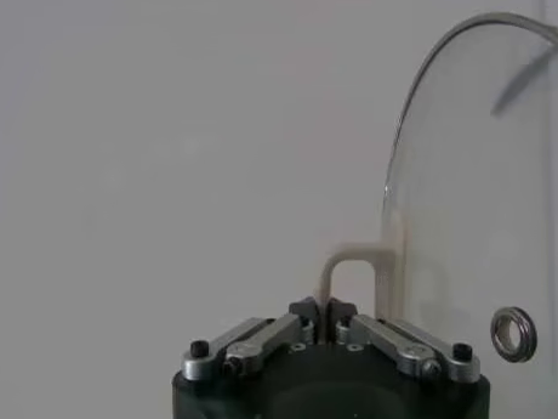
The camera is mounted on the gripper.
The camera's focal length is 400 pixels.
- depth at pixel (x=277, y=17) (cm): 51
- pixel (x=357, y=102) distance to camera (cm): 51
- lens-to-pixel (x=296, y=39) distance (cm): 51
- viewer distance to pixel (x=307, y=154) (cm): 52
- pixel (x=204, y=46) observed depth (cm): 51
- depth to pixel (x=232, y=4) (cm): 51
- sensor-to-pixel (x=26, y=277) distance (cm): 55
